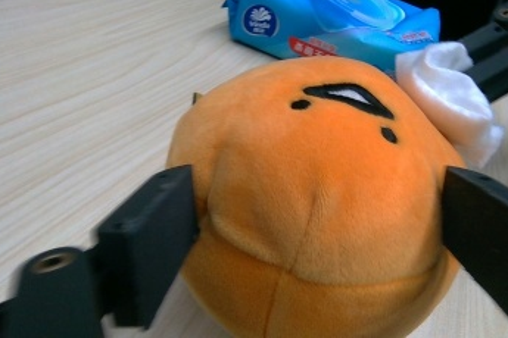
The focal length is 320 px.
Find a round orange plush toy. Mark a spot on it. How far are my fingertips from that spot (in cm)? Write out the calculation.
Where the fingertips would meet: pixel (315, 183), depth ≈ 11.4 cm
Round orange plush toy: pixel (317, 153), depth ≈ 8.0 cm
Ahead = object depth - fingertip depth = 8.0 - 11.4 = -3.4 cm
Right of the fingertips ≈ -0.2 cm
Down from the fingertips ≈ -1.0 cm
Distance = √(ahead² + right² + down²) = √((-3.4)² + (-0.2)² + (-1.0)²) = 3.5 cm
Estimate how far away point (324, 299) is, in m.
0.08
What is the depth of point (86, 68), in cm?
24.1
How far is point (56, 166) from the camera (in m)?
0.18
